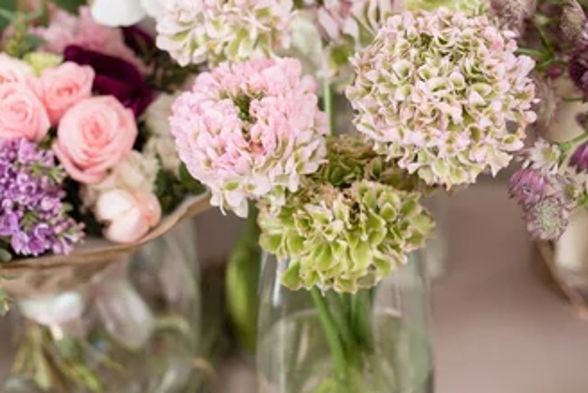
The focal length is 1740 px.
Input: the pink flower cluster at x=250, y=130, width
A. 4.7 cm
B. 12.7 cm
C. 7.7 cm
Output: C.
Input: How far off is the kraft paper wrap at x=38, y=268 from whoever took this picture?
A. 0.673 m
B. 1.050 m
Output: B.
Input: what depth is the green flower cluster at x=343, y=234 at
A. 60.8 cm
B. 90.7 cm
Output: B.
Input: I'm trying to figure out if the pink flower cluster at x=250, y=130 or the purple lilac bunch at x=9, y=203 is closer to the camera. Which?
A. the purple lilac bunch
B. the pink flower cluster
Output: B.
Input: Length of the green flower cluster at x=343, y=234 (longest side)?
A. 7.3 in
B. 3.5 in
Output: B.
